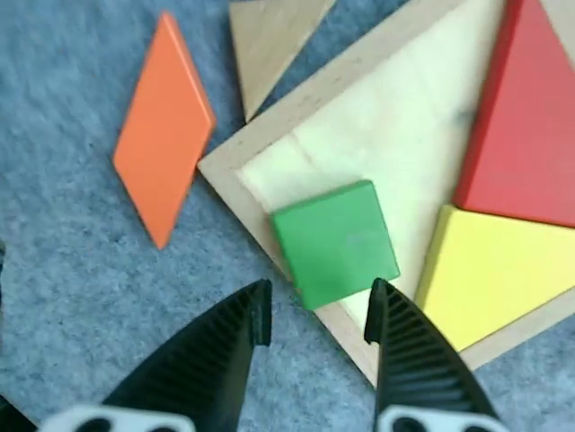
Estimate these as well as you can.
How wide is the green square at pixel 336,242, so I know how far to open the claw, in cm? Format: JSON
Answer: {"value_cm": 3.4}
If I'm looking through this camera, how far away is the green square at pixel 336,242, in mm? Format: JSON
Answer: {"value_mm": 131}
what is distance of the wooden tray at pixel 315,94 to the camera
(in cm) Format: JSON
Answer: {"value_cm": 12.3}
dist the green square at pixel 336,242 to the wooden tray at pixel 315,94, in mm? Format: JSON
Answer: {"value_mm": 46}
